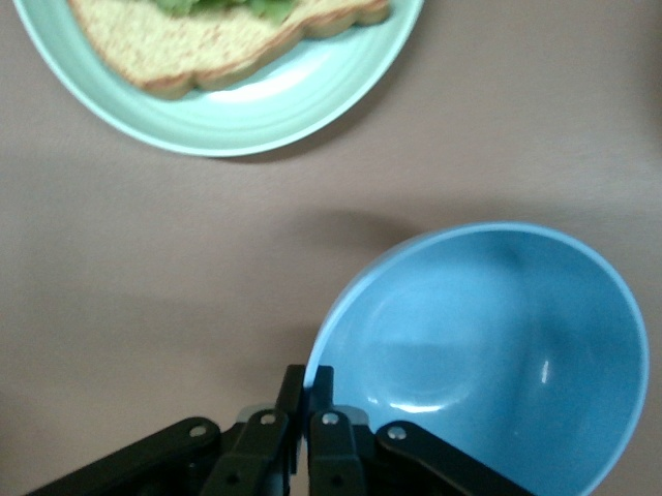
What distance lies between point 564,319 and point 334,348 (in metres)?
0.098

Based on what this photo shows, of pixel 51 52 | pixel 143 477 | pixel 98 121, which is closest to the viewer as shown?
pixel 143 477

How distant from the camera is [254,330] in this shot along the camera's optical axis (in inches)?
9.40

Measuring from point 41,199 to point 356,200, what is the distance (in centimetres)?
18.4

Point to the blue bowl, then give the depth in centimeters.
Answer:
(486, 352), 19.0 centimeters

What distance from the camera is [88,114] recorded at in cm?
22.3

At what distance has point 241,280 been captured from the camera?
234 mm

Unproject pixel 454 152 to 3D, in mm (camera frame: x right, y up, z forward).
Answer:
(65, 54, 216)

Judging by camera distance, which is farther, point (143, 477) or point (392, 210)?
point (392, 210)

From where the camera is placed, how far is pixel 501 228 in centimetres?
13.5

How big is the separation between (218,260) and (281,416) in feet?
0.435

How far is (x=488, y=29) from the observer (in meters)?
0.205

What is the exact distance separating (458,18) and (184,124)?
0.153m

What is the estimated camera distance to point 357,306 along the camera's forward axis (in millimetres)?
175

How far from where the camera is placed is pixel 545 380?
0.178 metres

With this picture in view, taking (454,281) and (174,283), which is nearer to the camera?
(454,281)

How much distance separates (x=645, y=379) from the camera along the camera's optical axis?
0.145m

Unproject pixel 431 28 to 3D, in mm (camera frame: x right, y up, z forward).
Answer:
(51, 116, 206)
